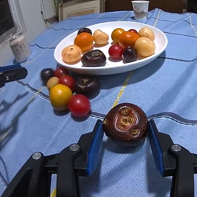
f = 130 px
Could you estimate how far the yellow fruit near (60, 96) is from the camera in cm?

18.0 cm.

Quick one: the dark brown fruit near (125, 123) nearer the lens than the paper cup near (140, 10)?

Yes.

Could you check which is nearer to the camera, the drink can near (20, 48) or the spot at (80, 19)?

That's the drink can near (20, 48).

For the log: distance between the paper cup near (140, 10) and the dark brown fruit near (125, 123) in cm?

It comes to 49.8 cm.

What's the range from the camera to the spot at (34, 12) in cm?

Approximately 115.3 cm.

